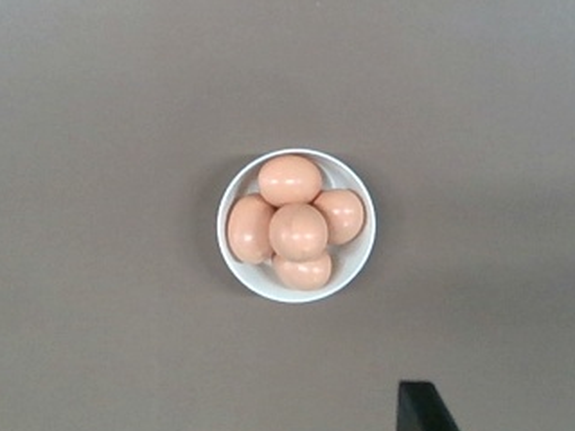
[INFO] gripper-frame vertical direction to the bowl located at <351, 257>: down
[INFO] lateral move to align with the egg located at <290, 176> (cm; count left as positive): -4.7
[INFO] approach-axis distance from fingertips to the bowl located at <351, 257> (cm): 36.1
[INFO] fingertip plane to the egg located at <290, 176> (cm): 35.2
